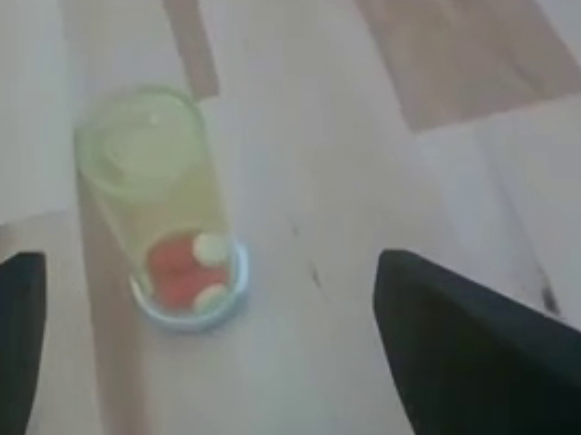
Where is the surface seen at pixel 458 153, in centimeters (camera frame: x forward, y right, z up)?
(18.4, 4.0, 1.6)

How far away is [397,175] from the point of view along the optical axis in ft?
0.59

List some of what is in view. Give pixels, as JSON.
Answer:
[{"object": "yellow pill bottle", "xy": [170, 205]}]

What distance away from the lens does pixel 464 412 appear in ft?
0.29

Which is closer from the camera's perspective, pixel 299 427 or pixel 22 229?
pixel 299 427

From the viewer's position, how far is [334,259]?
171 mm

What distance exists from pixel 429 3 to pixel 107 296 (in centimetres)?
12.2

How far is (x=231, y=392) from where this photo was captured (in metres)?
0.16

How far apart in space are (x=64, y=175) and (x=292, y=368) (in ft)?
0.26

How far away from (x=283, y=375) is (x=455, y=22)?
10.9 centimetres

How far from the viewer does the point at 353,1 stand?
0.684 ft

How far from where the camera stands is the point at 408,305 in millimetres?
101

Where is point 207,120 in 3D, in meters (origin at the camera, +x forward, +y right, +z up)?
(0.190, -0.023, 0.026)

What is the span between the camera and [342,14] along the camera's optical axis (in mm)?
206

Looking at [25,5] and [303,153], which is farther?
[25,5]

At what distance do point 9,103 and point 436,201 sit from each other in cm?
12.0

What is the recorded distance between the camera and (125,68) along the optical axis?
0.654 ft

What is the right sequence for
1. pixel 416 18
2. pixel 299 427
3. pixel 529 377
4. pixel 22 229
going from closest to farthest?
pixel 529 377 → pixel 299 427 → pixel 22 229 → pixel 416 18
